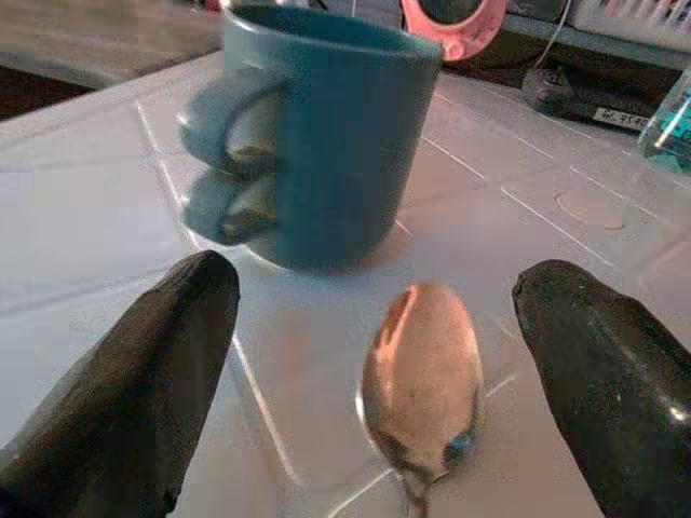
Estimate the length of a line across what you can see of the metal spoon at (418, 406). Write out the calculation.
Actual span ≈ 6.8 cm
Opposite edges: (405, 488), (439, 281)
Span in the image = sqrt((439 - 405)^2 + (488 - 281)^2) = 210 px
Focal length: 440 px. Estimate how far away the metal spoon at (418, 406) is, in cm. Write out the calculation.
Distance = focal length * actual span / span in the image = 440 * 6.8 / 210 = 14.2 cm
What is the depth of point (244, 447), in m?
0.118
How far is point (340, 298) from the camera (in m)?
0.173
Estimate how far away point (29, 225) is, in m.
0.176
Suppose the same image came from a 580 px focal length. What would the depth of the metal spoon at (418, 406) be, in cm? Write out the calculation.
Distance = focal length * actual span / span in the image = 580 * 6.8 / 210 = 18.8 cm
